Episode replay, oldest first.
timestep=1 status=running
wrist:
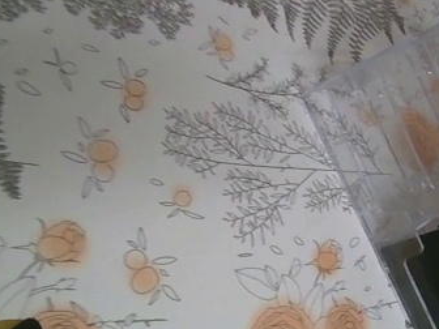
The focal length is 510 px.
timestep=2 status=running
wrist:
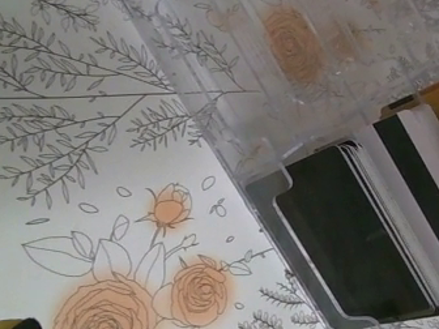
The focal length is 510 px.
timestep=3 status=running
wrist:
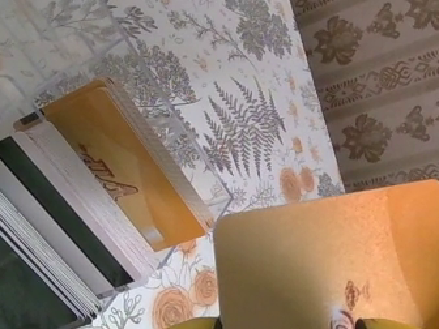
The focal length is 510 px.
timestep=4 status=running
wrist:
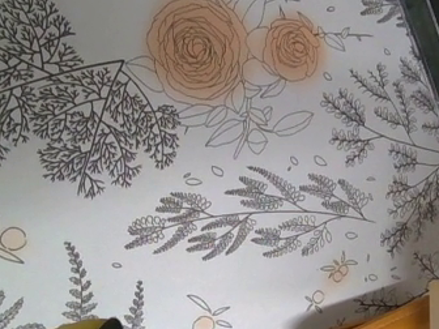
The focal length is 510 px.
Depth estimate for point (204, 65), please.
19.3 cm.
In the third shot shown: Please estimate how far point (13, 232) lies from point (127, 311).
12.7 cm.
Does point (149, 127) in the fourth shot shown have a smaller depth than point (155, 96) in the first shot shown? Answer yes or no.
Yes.
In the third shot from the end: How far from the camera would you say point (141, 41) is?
23.4 cm.
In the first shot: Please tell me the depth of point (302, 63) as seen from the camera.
31.2 cm.
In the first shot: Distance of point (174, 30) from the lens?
27.5 cm.
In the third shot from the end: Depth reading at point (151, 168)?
22.3 cm.
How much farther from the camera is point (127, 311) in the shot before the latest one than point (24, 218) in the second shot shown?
13.4 cm.
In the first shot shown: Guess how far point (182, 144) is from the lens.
25.9 cm.
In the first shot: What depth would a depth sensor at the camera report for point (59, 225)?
22.3 cm.
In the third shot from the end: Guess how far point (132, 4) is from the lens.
23.6 cm.
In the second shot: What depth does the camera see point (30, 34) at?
21.0 cm.
